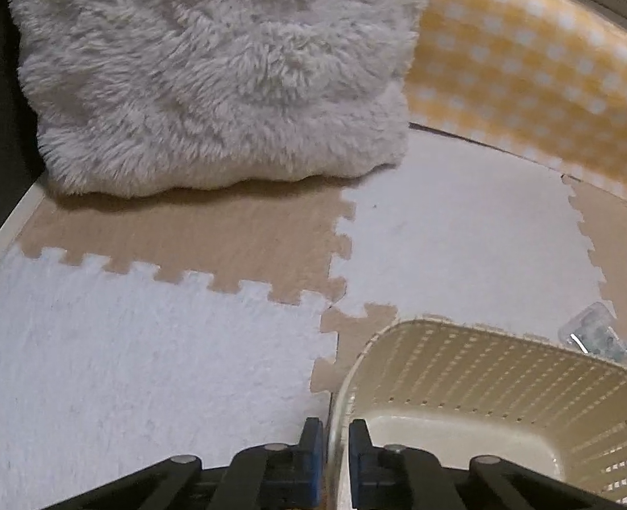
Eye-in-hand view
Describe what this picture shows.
A black gripper is over the edge of a cream plastic basket on a floor of white and tan interlocking mats, with a fluffy light grey cushion-like item and a yellow and white checked cloth or sheet behind.
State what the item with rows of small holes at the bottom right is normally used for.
holding or storing things
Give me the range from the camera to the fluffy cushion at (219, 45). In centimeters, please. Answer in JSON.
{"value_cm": 28.2}
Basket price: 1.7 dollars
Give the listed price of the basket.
1.7 dollars
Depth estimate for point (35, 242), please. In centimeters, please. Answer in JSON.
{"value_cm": 32.8}
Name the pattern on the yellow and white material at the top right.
checked gingham
